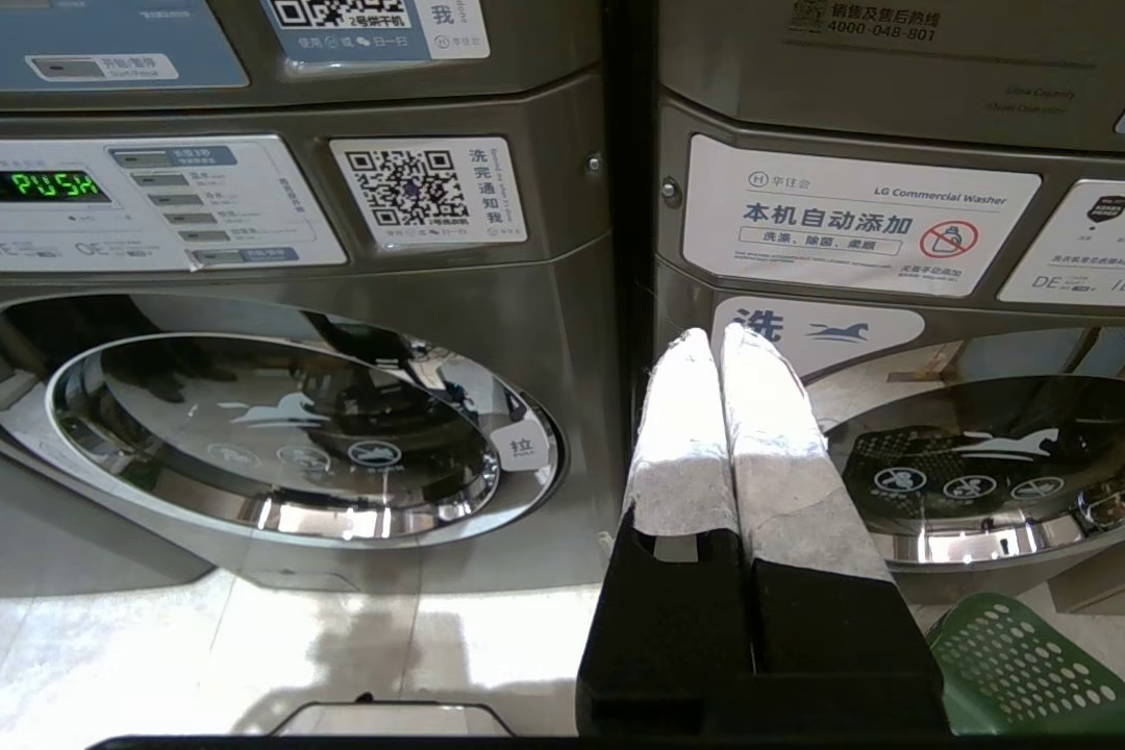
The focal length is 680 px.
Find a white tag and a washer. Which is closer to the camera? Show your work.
White tag: at (804, 220), depth: about 39.9 cm
Washer: at (1035, 310), depth: about 45.5 cm
Depths: 39.9 < 45.5
Closer: white tag
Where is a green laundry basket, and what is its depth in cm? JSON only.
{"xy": [1030, 685], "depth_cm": 97.0}
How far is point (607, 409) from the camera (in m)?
0.691
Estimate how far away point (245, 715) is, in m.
1.062
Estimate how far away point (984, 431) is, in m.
0.628
